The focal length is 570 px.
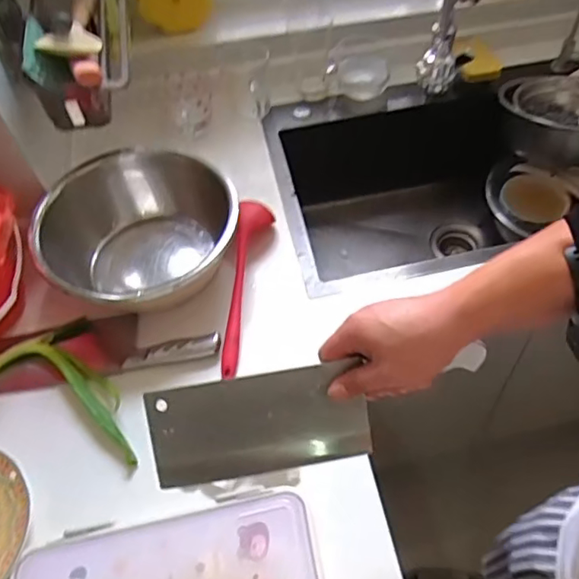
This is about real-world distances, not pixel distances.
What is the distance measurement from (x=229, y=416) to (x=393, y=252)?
2.371 ft

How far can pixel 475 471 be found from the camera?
1506 mm

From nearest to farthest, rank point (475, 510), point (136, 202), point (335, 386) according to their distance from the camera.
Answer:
point (335, 386)
point (136, 202)
point (475, 510)

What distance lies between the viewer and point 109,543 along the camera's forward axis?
2.095ft

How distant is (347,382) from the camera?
509 mm

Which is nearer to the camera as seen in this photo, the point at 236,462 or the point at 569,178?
the point at 236,462

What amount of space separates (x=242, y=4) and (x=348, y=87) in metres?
0.288

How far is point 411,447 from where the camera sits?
4.915ft

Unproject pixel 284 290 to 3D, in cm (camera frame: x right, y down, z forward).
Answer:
(-0.6, 0.1, 86.9)

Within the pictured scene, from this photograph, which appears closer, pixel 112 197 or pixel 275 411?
pixel 275 411

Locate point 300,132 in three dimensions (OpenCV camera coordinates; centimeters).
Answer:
(2.4, -30.1, 109.2)

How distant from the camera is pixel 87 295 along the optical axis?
29.23 inches

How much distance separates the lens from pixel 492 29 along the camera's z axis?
3.806 feet

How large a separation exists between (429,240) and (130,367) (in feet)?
2.267

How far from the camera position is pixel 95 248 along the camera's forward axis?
849mm

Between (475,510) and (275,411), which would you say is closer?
(275,411)

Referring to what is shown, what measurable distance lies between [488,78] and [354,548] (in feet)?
2.971

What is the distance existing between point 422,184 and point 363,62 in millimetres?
286

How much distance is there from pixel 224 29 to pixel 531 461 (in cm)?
129.2

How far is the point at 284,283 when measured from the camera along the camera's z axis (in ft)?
2.864

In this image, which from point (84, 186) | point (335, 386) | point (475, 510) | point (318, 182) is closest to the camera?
point (335, 386)

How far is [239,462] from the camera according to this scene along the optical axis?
54.0cm

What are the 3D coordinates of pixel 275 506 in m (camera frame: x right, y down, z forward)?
(-0.015, 0.241, 0.642)
